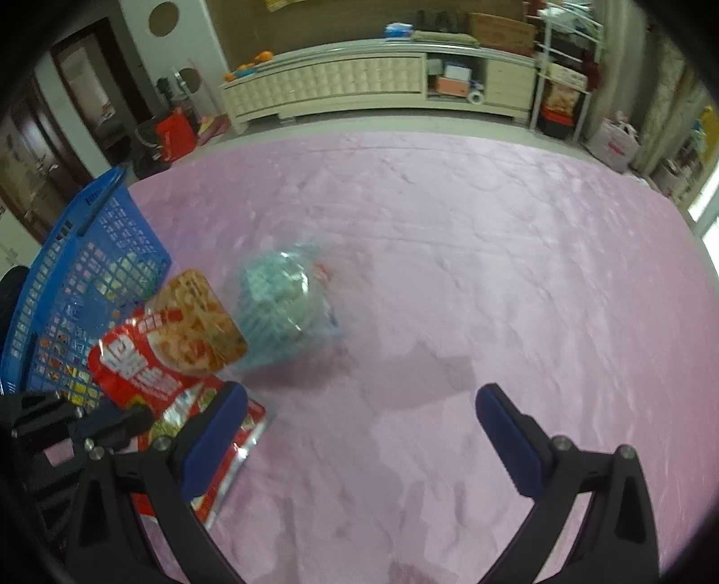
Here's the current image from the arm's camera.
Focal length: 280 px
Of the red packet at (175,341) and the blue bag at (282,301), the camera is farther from the blue bag.
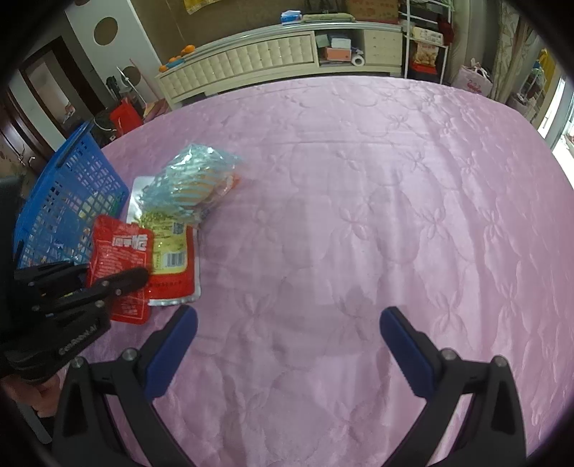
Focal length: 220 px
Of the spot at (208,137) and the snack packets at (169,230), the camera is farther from the spot at (208,137).
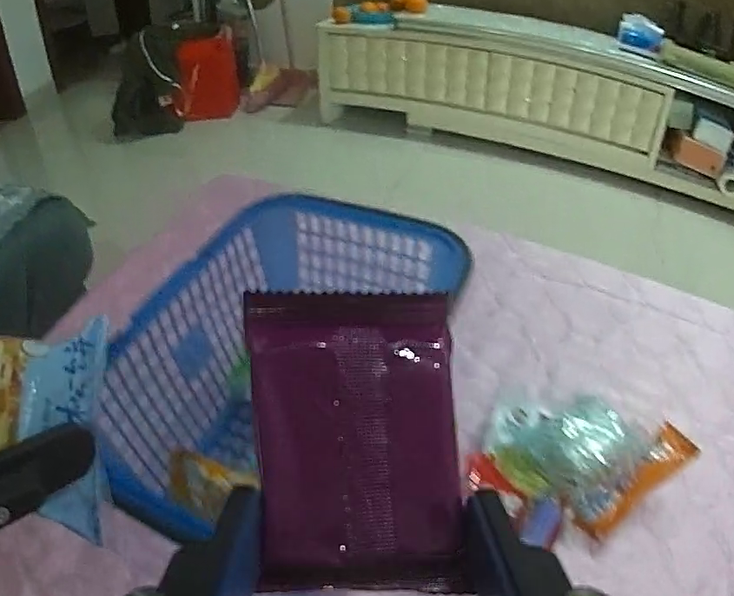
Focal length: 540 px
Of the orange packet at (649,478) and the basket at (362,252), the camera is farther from the basket.
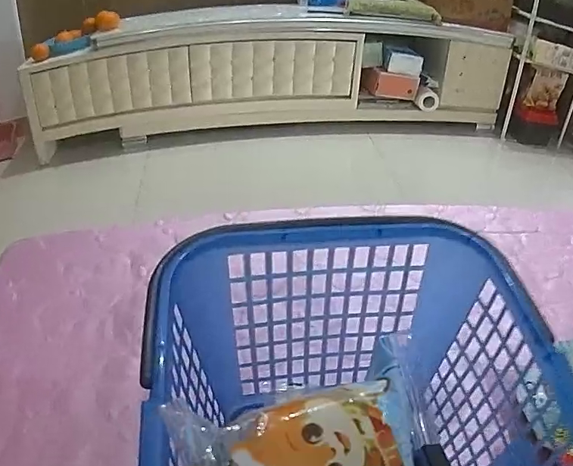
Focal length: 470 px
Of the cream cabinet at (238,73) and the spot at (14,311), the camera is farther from the cream cabinet at (238,73).
